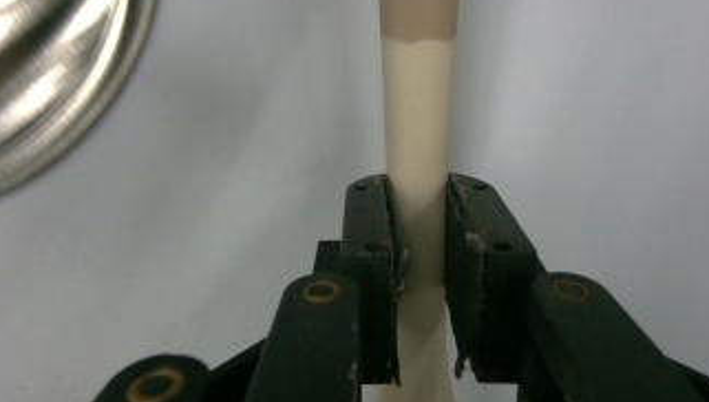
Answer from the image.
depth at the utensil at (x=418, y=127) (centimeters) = 9
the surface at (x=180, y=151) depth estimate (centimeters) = 15
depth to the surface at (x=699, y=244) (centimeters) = 13
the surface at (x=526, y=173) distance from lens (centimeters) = 14
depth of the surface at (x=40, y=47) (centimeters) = 15
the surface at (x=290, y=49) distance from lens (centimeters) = 15
